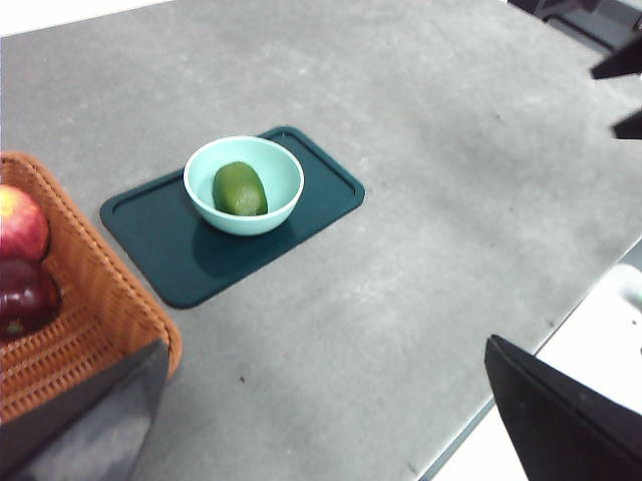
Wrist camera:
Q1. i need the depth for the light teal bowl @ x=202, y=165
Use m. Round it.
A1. Roughly 0.49 m.

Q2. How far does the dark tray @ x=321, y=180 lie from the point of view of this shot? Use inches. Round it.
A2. Roughly 22 in.

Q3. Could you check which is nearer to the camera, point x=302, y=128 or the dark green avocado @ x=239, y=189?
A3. The dark green avocado @ x=239, y=189.

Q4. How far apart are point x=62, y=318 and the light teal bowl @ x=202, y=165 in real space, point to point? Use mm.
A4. Roughly 199 mm.

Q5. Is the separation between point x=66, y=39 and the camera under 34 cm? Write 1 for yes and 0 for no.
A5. 0

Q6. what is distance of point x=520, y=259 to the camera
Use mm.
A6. Roughly 528 mm.

